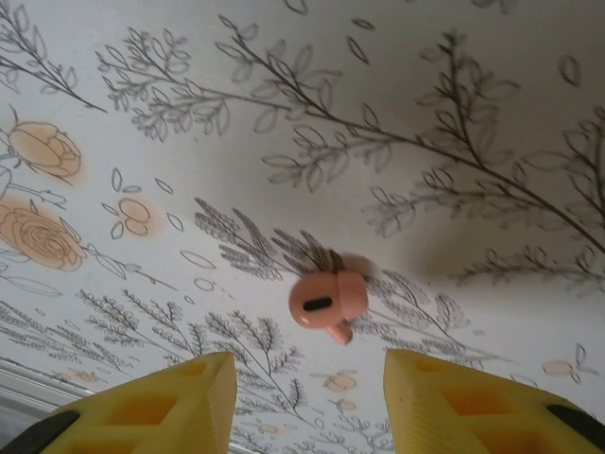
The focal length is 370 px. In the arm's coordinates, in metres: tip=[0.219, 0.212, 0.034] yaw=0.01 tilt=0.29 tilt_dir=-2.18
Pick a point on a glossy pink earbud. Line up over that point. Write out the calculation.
Glossy pink earbud: at (326, 300)
Spot straight below the gripper: (316, 327)
Offset right in the image ≈ 0.002 m
Offset up in the image ≈ 0.009 m
Image right, in the arm's axes = (cos(yaw), sin(yaw)) = (cos(0.01), sin(0.01)) = (1.000, 0.010)
Image up, in the arm's axes = (-sin(yaw), cos(yaw)) = (-0.010, 1.000)
Move = offset right × image right + offset up × image up = 0.002 × (1.000, 0.010) + 0.009 × (-0.010, 1.000) = (0.002, 0.009) m
New position = tip + move = (0.219, 0.212) + (0.002, 0.009) = (0.221, 0.221) m
Length of the move = √(0.002² + 0.009²) = 0.009 m
Lined up before moving (within 0.02 m)? 0.009 < 0.02, so yes
